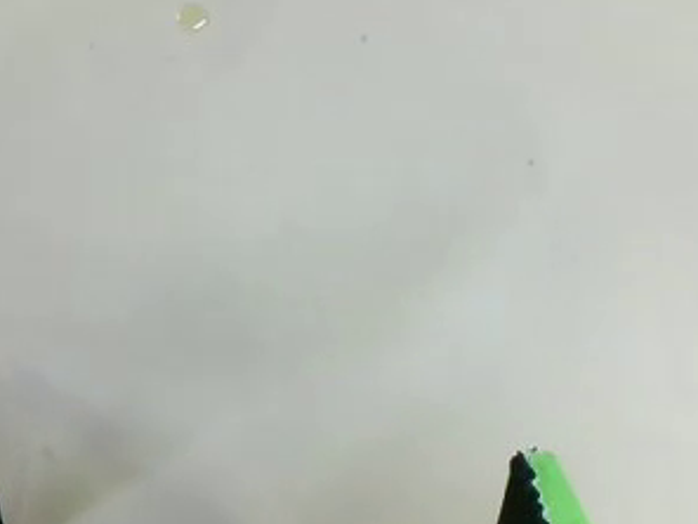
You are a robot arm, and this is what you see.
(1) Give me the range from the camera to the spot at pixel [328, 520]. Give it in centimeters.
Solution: Depth: 23.2 cm.
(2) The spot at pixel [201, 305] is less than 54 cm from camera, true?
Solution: yes
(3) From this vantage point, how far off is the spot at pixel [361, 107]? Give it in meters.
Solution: I'd say 0.240 m.
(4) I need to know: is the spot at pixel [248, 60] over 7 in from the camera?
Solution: yes
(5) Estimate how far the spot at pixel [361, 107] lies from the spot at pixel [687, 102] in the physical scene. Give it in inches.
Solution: It comes to 3.9 in.
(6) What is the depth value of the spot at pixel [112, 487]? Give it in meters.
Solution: Around 0.230 m.
